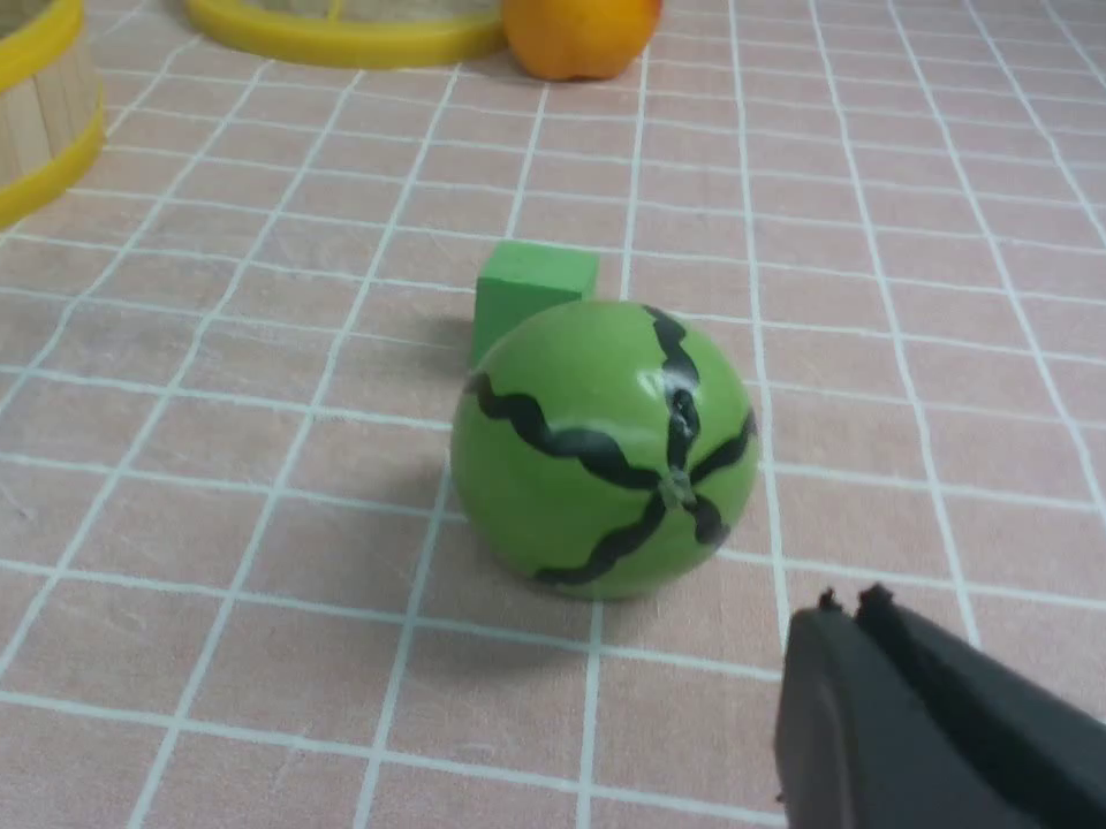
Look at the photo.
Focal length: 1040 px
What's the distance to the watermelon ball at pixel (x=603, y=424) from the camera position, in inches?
around 9.4 inches
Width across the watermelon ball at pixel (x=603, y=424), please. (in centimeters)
around 7.5 centimeters
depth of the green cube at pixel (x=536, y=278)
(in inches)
around 13.3 inches
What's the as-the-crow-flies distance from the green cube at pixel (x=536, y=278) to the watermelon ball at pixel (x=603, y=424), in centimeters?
around 11.1 centimeters
